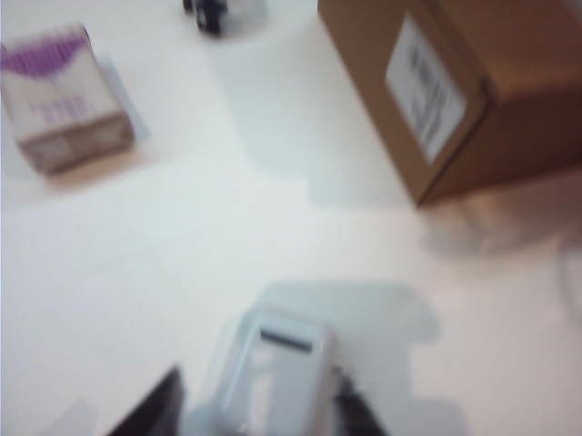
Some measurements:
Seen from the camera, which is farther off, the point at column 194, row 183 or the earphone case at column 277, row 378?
The point at column 194, row 183
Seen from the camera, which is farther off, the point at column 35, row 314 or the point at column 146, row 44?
The point at column 146, row 44
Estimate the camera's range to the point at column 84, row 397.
Around 17.6 centimetres
